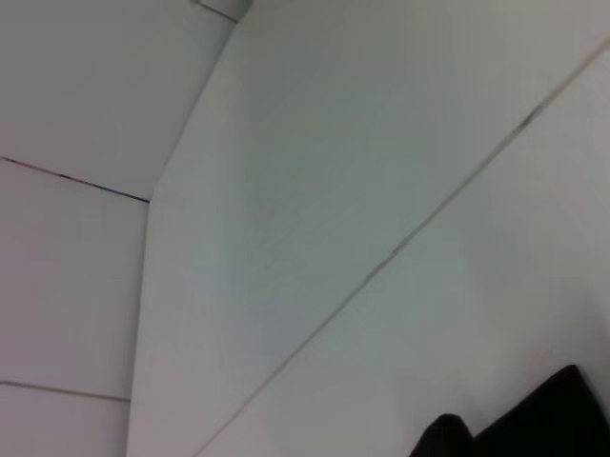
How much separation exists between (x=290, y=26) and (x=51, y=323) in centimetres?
57.2

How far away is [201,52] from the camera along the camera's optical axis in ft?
3.013

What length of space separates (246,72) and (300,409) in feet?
1.655

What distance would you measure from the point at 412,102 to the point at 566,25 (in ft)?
0.401

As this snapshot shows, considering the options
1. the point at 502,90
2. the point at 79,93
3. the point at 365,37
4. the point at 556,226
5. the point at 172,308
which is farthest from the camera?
the point at 79,93

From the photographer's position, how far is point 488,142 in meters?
0.321

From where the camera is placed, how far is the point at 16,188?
0.987 m

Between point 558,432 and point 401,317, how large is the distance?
12.9cm

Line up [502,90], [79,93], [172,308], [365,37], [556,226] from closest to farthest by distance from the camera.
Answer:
[556,226], [502,90], [365,37], [172,308], [79,93]

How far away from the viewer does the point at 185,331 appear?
0.718 m

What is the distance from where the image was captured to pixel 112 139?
101.0 centimetres

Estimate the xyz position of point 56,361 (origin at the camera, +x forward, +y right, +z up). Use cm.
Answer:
(86.1, -37.5, -19.4)

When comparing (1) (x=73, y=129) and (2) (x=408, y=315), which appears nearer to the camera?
(2) (x=408, y=315)

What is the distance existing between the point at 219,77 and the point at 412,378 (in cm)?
68.9

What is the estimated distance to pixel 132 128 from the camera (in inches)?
39.32

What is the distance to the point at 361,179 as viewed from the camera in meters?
0.433

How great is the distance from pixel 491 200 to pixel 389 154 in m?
0.115

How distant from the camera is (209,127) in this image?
88.1cm

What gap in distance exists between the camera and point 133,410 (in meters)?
0.832

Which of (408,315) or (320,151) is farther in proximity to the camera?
(320,151)

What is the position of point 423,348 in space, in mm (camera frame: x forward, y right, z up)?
(322, 63, -66)

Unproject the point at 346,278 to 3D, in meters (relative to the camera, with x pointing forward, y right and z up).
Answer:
(0.415, 0.026, -0.035)

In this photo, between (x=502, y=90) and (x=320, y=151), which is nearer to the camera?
(x=502, y=90)
